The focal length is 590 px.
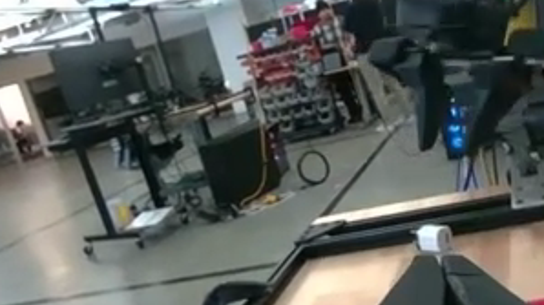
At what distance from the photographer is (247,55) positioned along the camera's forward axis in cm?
517.3

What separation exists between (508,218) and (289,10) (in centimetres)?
463.7

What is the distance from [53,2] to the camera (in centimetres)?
539.1

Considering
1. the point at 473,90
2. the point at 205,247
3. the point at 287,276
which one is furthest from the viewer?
the point at 205,247

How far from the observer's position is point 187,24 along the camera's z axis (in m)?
5.358

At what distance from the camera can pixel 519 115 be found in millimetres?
671

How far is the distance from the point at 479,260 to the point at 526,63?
256 millimetres

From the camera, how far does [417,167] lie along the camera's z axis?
386.3cm

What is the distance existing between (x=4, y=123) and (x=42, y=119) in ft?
1.092

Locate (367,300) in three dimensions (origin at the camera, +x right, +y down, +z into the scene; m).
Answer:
(0.102, 0.157, 0.615)

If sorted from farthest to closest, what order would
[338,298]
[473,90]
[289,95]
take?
[289,95] → [338,298] → [473,90]

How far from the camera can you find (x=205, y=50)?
5406mm

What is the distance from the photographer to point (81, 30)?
5505mm

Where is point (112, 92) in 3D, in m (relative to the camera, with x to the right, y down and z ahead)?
(-0.971, -0.374, 3.981)

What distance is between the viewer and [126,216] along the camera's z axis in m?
4.406

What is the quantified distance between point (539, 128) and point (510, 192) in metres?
0.101

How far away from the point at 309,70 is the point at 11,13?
2.493 metres

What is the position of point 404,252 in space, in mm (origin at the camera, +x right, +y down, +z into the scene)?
(162, 123, 704)

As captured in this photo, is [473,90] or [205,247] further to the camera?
[205,247]

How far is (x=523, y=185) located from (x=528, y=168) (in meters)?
0.022

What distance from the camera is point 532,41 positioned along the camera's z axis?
0.450 m

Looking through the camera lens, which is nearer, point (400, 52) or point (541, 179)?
point (400, 52)

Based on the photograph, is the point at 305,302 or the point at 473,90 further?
the point at 305,302
